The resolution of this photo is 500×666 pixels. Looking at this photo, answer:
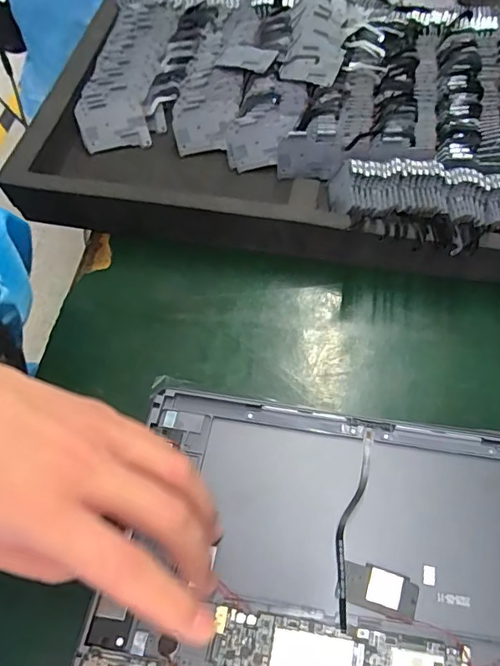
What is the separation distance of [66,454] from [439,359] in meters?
0.238

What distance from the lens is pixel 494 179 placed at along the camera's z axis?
1.090ft

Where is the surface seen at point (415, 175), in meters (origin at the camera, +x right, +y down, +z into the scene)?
(0.122, -0.114, 0.340)

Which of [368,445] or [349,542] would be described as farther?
[368,445]

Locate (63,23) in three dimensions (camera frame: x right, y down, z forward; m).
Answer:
(-0.247, -0.417, 0.708)

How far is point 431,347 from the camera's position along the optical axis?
0.323 m

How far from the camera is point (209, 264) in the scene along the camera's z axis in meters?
0.367

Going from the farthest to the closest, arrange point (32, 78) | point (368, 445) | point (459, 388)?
point (32, 78)
point (459, 388)
point (368, 445)

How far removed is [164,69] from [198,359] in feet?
0.861

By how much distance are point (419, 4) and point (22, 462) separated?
49.1cm

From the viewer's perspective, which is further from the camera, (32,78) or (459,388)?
(32,78)

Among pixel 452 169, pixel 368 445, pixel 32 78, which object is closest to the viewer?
pixel 368 445

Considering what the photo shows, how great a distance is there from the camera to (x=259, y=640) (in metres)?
0.222

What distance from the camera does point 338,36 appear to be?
1.345ft

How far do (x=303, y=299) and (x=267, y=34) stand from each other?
0.248m

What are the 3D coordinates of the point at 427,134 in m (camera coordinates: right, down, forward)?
(0.139, -0.152, 0.364)

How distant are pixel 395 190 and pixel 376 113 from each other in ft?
0.267

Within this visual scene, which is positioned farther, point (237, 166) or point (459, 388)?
point (237, 166)

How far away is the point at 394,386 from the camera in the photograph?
31.0 centimetres

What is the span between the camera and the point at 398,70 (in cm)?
39.2

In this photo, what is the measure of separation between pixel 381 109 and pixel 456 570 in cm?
33.6

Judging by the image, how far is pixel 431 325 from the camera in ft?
1.089

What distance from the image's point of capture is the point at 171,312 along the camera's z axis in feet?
1.141
